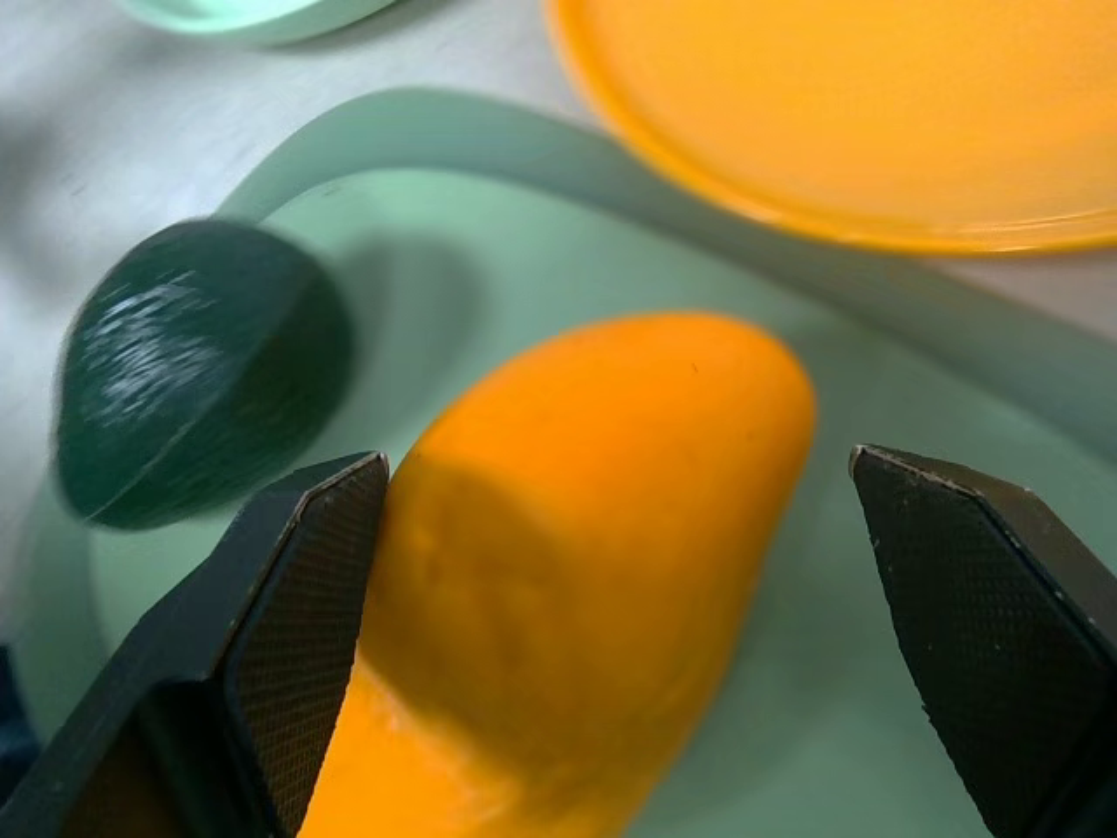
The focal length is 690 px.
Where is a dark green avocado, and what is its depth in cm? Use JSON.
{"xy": [206, 353], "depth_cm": 12.9}
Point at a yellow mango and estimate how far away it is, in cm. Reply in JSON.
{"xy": [583, 514], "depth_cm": 8.5}
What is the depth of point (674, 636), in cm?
8.9
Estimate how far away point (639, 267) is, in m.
0.143
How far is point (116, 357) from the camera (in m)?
0.131
